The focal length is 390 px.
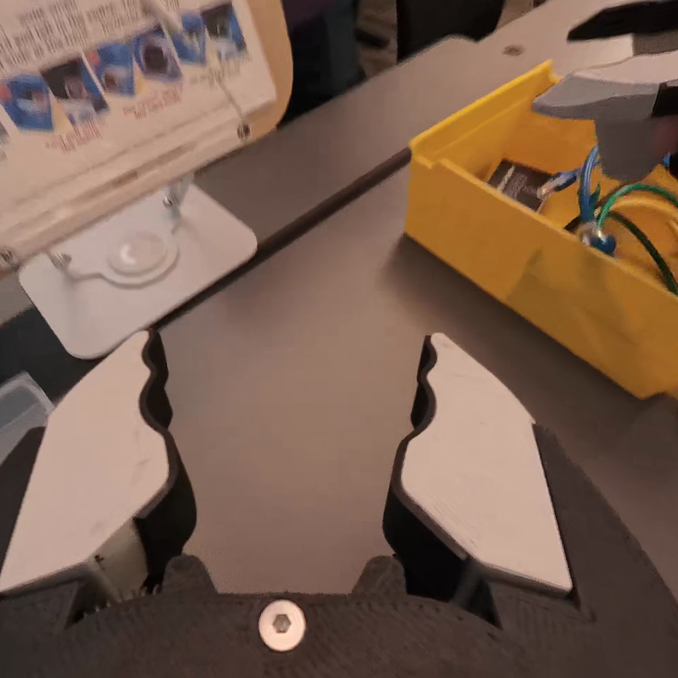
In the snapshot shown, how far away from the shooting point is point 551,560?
0.209 ft

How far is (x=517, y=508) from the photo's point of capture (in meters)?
0.071

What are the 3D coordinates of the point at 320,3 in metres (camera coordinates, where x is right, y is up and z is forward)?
(-0.031, 0.460, 0.557)

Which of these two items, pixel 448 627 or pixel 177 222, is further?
pixel 177 222

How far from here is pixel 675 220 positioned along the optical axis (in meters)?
0.385

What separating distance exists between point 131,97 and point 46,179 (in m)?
0.078

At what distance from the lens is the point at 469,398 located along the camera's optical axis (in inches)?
3.84

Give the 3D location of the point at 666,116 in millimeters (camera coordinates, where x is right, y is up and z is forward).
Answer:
(153, 104, 209)

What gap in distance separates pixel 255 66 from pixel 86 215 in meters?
0.171

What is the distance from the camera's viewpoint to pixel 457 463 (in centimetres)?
7.9

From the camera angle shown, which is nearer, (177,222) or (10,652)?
(10,652)

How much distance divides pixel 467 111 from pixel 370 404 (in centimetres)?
29.1

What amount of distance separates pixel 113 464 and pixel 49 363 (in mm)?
347

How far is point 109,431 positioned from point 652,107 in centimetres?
26.1

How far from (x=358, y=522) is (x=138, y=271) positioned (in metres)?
0.320

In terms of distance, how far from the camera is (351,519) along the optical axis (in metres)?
0.280

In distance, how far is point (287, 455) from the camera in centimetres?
30.3

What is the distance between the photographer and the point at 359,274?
413 mm

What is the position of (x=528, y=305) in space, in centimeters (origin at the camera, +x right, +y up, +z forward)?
(16.7, 2.8, 37.3)

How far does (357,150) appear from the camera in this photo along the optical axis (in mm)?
531
